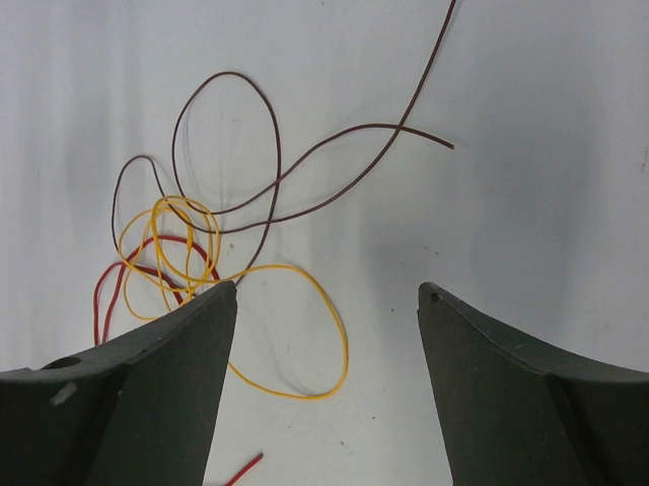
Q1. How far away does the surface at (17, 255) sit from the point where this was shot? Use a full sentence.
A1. As far as I can tell, the surface at (17, 255) is 50.6 cm from the camera.

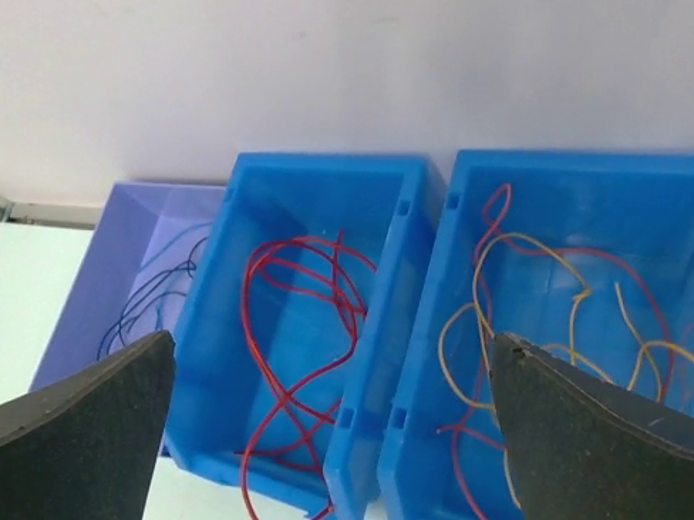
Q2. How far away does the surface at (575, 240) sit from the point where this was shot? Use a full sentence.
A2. As far as I can tell, the surface at (575, 240) is 40.0 cm from the camera.

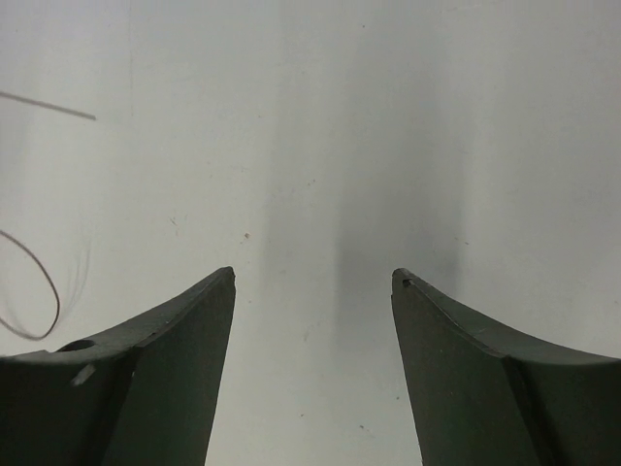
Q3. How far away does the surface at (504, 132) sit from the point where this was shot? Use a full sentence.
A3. As far as I can tell, the surface at (504, 132) is 20.8 cm from the camera.

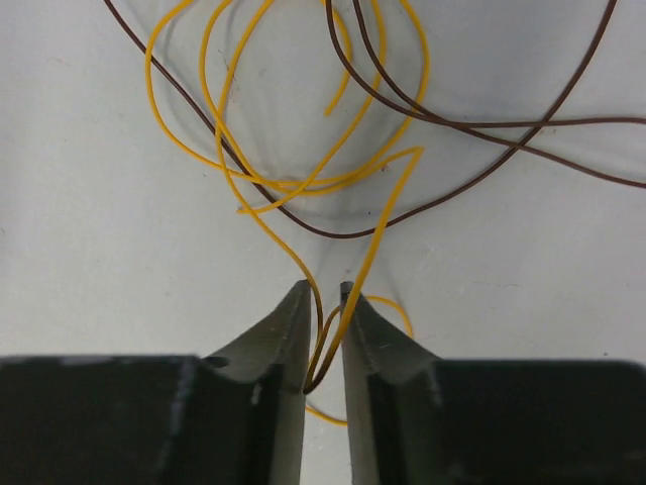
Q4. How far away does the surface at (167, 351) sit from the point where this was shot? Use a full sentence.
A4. As far as I can tell, the surface at (167, 351) is 19.8 cm from the camera.

